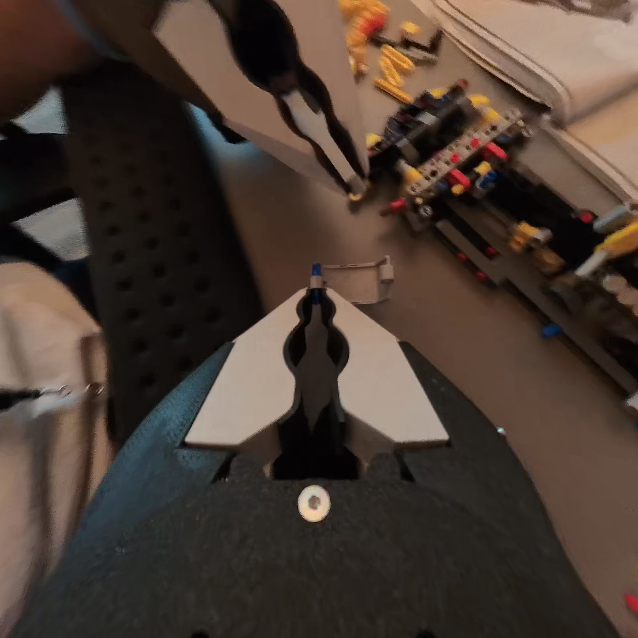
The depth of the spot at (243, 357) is 0.089 meters.
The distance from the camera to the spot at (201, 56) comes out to 0.112 meters.
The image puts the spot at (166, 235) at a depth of 0.176 meters.
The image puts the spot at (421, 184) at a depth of 0.162 meters.
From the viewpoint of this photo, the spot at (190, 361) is 0.155 meters away.
